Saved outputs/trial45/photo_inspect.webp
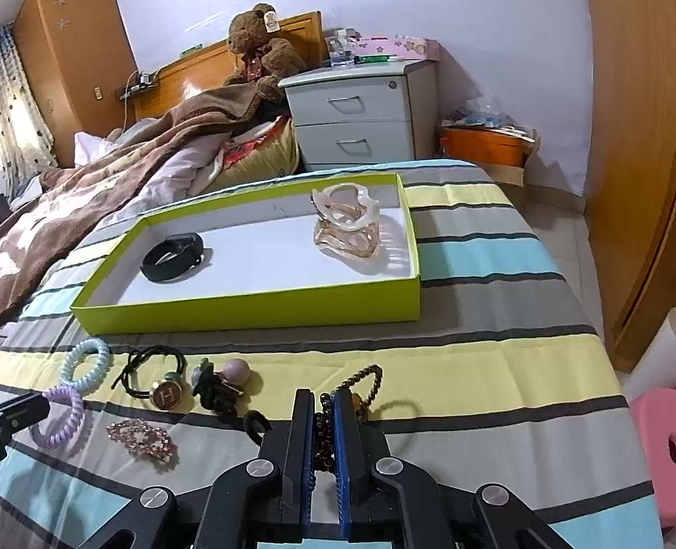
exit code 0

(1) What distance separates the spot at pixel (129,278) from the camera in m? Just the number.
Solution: 0.293
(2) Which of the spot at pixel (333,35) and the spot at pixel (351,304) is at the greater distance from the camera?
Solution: spot at pixel (333,35)
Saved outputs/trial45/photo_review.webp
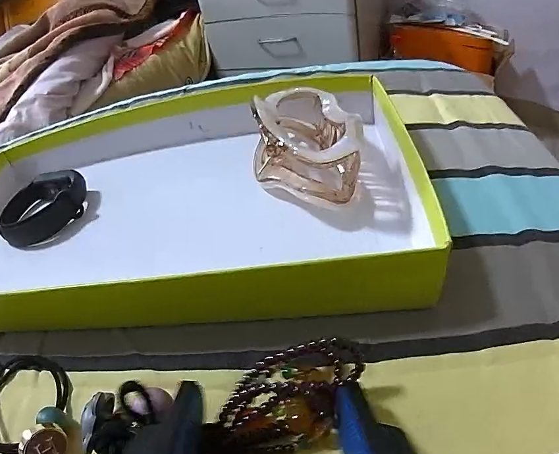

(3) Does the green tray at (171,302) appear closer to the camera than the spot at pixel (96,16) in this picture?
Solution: Yes.
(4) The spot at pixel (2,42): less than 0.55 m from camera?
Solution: No.
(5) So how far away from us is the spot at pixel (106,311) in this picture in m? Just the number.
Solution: 0.145
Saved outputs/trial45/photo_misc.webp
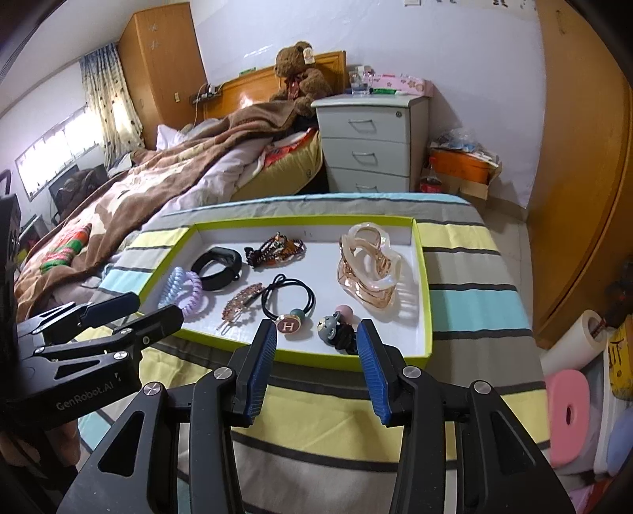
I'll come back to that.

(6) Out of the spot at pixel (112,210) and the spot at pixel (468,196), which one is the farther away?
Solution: spot at pixel (468,196)
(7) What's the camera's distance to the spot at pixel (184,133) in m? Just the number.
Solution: 1.495
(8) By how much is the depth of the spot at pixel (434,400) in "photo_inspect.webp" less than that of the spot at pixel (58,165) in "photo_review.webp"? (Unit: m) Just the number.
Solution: 0.112
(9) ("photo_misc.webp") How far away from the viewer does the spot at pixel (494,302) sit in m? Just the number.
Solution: 0.174
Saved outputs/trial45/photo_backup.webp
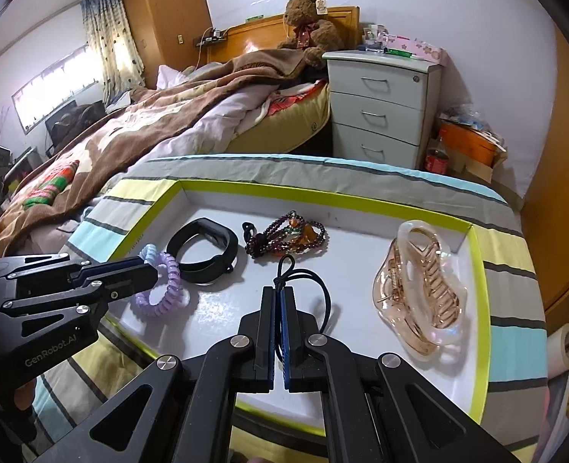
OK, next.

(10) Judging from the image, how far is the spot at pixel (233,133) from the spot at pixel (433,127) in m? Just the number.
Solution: 0.842
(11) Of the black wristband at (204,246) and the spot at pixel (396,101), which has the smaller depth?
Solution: black wristband at (204,246)
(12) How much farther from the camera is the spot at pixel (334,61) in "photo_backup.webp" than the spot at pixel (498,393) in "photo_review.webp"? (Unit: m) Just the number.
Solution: 0.572
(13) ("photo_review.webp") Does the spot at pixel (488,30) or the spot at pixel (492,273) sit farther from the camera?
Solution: spot at pixel (488,30)
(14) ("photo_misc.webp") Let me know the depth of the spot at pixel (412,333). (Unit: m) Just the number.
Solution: 0.174
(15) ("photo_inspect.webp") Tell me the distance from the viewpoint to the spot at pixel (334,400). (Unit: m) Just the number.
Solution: 0.108
